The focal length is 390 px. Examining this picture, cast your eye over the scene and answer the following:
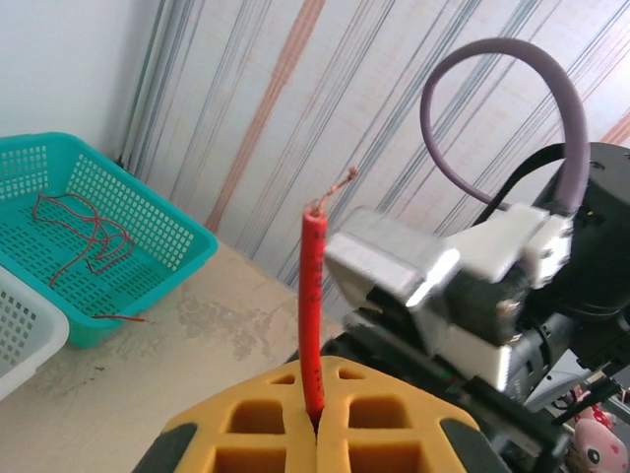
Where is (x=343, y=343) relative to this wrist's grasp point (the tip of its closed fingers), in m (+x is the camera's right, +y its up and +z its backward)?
(0.014, -0.015, -0.079)

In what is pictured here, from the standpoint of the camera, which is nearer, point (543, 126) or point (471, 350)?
point (471, 350)

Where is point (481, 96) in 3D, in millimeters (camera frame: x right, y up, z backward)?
(281, 227, -626)

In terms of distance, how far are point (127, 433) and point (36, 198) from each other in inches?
17.10

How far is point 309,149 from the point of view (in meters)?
0.753

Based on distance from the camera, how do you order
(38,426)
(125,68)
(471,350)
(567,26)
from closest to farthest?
(471,350) → (38,426) → (567,26) → (125,68)

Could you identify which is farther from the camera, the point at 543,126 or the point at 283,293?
the point at 283,293

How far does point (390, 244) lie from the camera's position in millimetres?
123

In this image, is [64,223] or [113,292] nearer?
[113,292]

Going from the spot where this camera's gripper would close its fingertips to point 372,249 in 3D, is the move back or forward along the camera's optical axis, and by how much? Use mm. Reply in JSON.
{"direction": "forward", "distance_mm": 30}

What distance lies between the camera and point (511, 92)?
611 mm

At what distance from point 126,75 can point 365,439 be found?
93.1 cm

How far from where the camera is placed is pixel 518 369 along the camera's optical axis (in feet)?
0.556

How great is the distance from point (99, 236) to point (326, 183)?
42.2cm

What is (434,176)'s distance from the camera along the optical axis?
69.7 centimetres

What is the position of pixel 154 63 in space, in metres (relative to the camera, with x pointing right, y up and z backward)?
(-0.316, 0.342, -0.765)

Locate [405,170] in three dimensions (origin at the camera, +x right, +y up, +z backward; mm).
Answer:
(174, 117, -710)

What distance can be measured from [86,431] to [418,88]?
68.4 centimetres

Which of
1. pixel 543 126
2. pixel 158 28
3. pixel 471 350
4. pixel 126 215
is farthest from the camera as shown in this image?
pixel 158 28

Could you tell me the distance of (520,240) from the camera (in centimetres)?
15.0

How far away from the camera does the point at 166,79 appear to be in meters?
0.791

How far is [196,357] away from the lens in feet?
1.898

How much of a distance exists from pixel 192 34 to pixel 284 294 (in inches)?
21.26

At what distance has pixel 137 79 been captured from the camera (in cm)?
79.2

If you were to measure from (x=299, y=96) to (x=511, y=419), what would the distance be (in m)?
0.675

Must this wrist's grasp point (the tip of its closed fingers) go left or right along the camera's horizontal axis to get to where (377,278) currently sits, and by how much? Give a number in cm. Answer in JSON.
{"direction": "right", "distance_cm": 2.0}

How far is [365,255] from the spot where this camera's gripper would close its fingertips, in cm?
4.5
